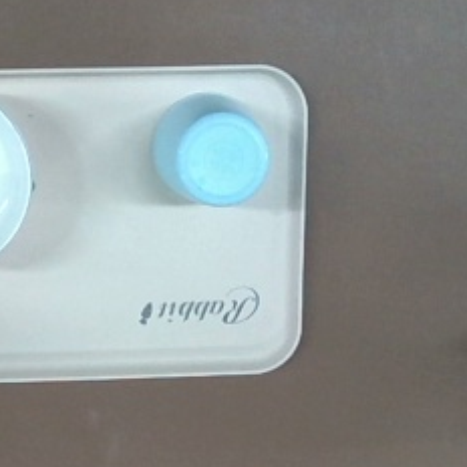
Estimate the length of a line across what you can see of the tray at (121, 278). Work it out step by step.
True size ~ 22.1 cm
Opposite edges: (81, 70), (85, 378)
Size in the image = sqrt((85 - 81)**2 + (378 - 70)**2) = 308 px
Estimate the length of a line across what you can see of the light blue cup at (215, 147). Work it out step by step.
True size ~ 6.3 cm
Opposite edges: (174, 189), (248, 115)
Size in the image = sqrt((248 - 174)**2 + (189 - 115)**2) = 105 px
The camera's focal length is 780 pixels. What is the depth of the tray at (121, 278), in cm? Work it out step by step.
Depth = focal length * true size / size in the image = 780 * 22.1 / 308 = 56.0 cm
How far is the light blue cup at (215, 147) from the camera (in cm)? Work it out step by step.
Depth = focal length * true size / size in the image = 780 * 6.3 / 105 = 46.8 cm
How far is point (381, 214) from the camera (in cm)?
56.1
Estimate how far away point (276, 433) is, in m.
0.59
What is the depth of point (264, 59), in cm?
53.4
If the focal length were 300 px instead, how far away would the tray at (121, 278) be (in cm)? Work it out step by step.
Depth = focal length * true size / size in the image = 300 * 22.1 / 308 = 21.5 cm
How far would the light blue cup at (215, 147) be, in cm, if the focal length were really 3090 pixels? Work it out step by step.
Depth = focal length * true size / size in the image = 3090 * 6.3 / 105 = 185.4 cm
